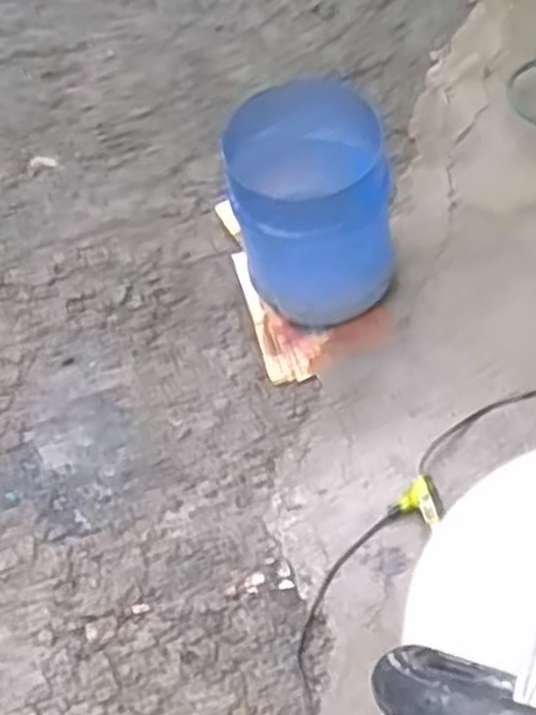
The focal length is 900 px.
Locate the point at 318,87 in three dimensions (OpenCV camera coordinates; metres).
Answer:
(0.081, -0.426, 1.462)

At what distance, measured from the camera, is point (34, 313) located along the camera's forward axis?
1.631 m

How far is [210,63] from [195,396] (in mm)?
802

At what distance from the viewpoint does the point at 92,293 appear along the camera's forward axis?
1650mm

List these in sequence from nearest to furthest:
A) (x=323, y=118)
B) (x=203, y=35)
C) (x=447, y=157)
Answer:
(x=323, y=118), (x=447, y=157), (x=203, y=35)

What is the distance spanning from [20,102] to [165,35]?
1.153ft

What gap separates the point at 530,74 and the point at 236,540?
110.1cm

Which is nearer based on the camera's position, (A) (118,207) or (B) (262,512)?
(B) (262,512)

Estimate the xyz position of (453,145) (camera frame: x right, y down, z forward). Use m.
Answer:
(0.362, -0.410, 1.763)

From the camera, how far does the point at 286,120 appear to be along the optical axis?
1.465m

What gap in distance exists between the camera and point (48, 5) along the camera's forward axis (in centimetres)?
206.2

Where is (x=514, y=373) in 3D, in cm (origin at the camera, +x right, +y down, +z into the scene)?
(40.5, 2.7, 146.4)

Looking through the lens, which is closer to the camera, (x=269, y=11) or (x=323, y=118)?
(x=323, y=118)

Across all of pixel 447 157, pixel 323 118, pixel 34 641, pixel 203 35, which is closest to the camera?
pixel 34 641

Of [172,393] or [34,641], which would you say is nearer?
[34,641]

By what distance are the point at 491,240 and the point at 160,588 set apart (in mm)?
839

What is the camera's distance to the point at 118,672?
129.0 centimetres

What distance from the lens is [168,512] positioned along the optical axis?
142.1 cm

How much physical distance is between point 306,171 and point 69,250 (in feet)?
1.684

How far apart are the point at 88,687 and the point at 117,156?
101.1 cm

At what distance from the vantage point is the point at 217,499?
56.45 inches

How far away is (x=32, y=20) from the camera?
2066 mm

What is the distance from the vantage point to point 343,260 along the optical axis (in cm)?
143.1
